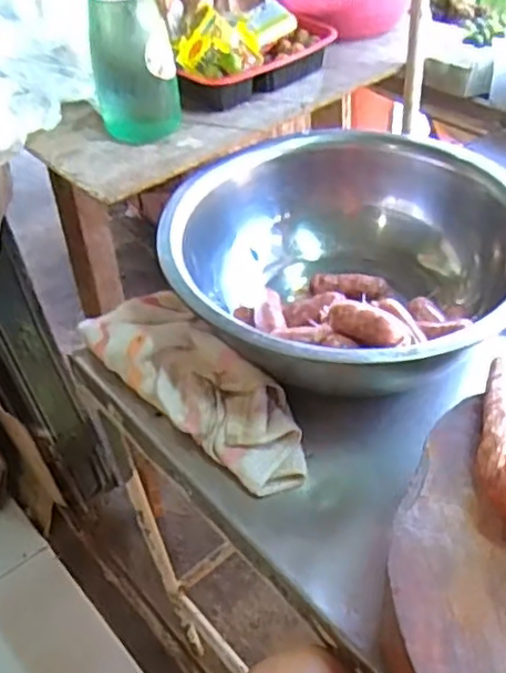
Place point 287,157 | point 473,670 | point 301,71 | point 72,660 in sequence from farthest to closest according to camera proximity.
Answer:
point 72,660 > point 301,71 > point 287,157 > point 473,670

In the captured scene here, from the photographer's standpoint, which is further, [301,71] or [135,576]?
[135,576]

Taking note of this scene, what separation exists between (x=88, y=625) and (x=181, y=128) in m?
0.87

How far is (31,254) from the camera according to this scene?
2.02 m

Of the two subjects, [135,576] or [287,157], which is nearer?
[287,157]

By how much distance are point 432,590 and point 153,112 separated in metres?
0.59

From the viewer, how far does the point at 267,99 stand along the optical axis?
0.88 metres

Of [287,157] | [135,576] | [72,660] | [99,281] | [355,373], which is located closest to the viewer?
[355,373]

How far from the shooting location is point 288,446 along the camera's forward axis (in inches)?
24.99

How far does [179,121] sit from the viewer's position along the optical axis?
0.83 meters

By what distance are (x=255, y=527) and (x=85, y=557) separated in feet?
2.75

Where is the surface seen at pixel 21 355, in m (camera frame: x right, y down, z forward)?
(-0.378, 0.034, 1.170)

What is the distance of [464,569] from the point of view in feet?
1.46

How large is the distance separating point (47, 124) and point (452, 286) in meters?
0.49

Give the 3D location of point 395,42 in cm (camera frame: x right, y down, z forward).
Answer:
(19.3, -39.2, 96.7)

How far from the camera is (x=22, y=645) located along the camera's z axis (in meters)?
1.21

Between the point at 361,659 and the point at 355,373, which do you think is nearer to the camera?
the point at 361,659

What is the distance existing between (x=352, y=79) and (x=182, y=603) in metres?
0.80

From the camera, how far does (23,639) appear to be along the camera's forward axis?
121.0 centimetres

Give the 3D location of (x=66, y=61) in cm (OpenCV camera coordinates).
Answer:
(-20.4, -30.2, 81.9)

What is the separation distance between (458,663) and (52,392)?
99.1 centimetres

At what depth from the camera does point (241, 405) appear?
64.7 cm

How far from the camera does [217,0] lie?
952 mm
